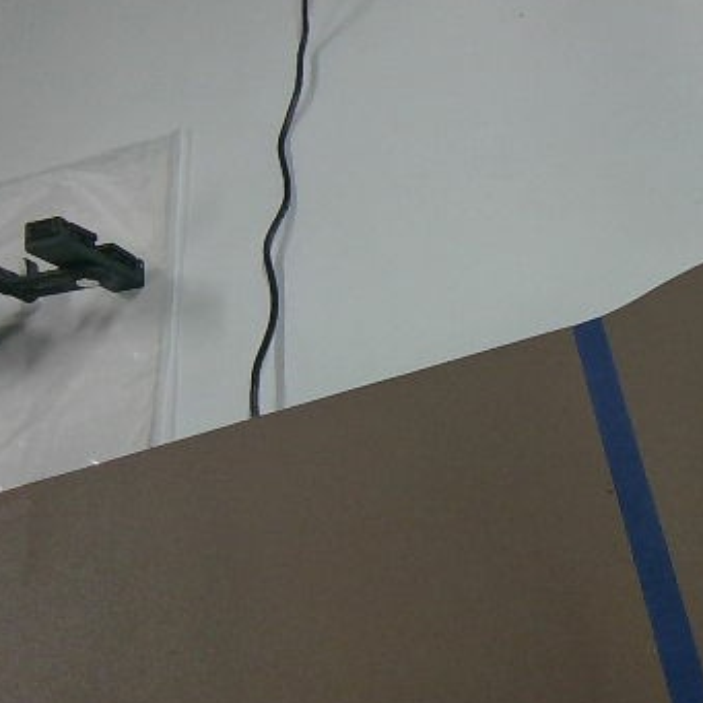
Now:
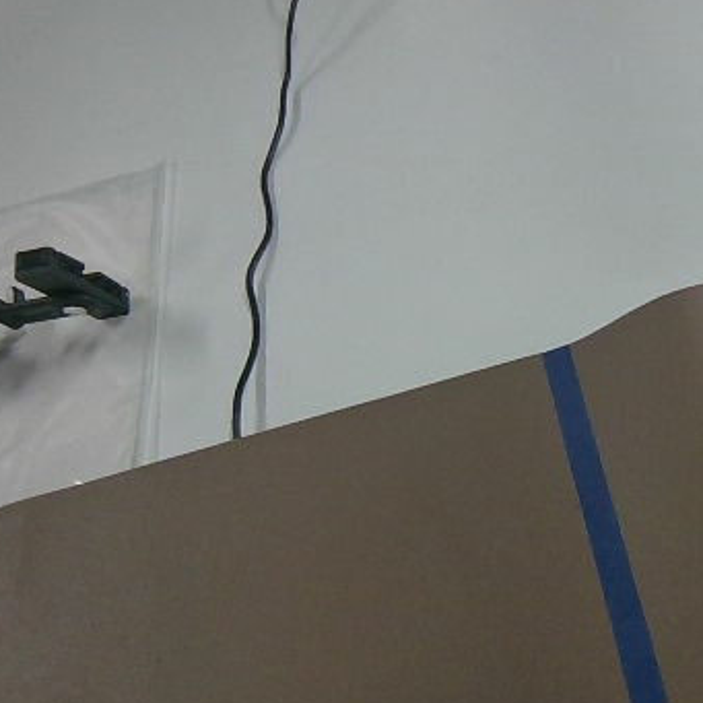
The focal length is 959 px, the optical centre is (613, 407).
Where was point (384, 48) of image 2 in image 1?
[404, 7]
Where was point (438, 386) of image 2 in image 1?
[462, 362]
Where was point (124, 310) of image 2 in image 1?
[139, 282]
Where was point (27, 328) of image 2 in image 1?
[42, 302]
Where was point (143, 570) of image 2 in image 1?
[154, 557]
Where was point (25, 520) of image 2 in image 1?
[33, 504]
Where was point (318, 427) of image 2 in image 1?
[336, 406]
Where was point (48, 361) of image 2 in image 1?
[63, 336]
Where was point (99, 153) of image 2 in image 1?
[113, 120]
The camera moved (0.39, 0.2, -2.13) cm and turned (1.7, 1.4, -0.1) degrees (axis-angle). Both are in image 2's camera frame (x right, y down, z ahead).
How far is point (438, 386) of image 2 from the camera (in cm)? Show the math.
Match in image 1: (462, 362)
Lens distortion: small
Corrected for the turn = (462, 362) rotated by (-1.7, -1.4, 0.1) degrees = (438, 390)
Shift in y = 390 - 386 = 4 px, too small to triangulate
Estimated depth ~ 33.7 cm
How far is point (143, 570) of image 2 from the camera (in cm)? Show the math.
Match in image 1: (154, 557)
Lens distortion: small
Corrected for the turn = (154, 557) rotated by (-1.7, -1.4, 0.1) degrees = (122, 587)
Shift in x = 122 - 143 = -21 px
Pixels from centre = 122 - 613 = -491 px
Depth = (focal length * move right - pixels from centre * move ahead) / shift = (959 * 0.39 - (-491) * (-2.13)) / (-21) = (374.01 - 1045.83) / (-21) = -671.82 / (-21) = 32.0 cm
